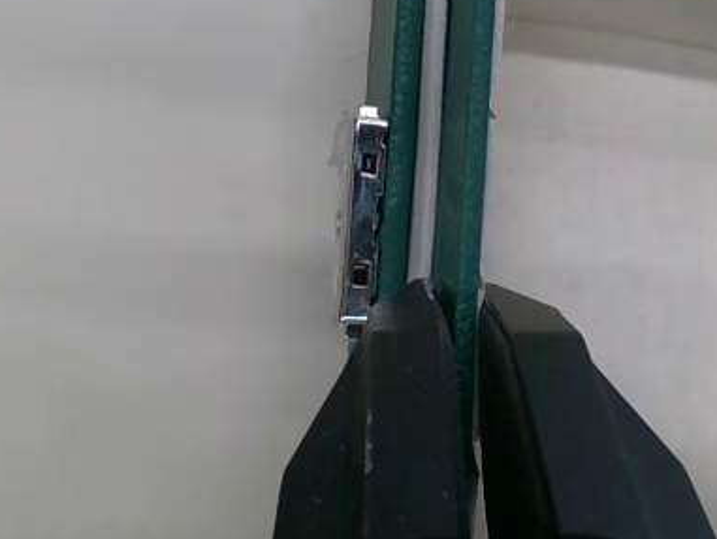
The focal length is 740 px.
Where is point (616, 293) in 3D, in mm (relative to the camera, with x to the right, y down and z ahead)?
(41, 4, 116)

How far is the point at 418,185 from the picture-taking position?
10.5 cm

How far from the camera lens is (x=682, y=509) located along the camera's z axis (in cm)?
6.2

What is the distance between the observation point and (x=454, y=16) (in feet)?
0.332

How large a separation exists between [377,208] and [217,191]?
75 millimetres

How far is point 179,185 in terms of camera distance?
0.172 metres

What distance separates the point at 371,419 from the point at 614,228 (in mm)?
66

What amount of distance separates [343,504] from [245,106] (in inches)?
4.95

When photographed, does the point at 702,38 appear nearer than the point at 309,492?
No

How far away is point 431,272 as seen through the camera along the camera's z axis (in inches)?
4.10

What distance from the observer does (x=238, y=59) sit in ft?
0.571

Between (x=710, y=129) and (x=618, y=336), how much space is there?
0.128 feet

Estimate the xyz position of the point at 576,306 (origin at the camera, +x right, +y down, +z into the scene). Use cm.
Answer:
(3.5, 0.6, 11.5)

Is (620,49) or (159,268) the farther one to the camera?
(159,268)

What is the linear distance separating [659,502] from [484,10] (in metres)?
0.062

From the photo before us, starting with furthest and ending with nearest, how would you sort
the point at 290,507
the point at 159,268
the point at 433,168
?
the point at 159,268 → the point at 433,168 → the point at 290,507

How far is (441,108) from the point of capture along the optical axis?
0.105 m

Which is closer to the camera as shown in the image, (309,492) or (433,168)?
(309,492)

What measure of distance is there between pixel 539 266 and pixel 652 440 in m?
0.050

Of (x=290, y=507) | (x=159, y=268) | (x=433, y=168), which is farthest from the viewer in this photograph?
(x=159, y=268)

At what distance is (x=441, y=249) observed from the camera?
99 millimetres

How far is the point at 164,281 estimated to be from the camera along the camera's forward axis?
0.170 m

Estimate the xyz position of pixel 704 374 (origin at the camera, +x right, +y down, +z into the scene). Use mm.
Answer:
(56, 17, 117)
